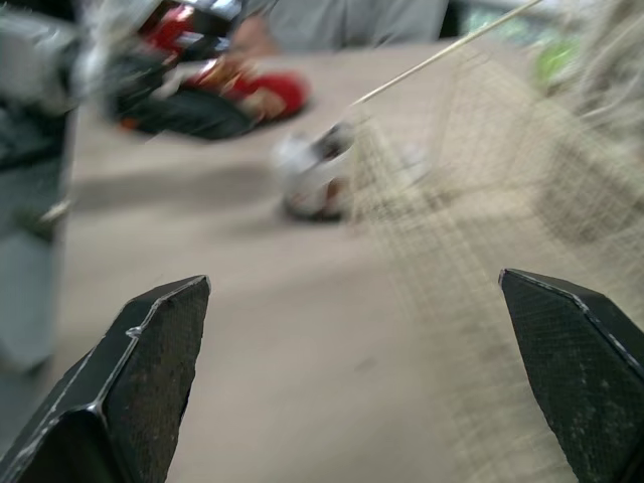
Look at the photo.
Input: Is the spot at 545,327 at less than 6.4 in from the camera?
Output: yes
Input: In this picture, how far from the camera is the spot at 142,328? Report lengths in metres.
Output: 0.067 m
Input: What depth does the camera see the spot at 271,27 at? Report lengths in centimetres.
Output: 86.5 cm
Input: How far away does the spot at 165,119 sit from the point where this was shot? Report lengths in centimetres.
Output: 31.4 cm
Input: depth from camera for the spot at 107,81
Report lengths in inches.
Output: 11.0 in
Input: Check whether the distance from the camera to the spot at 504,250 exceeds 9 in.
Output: yes
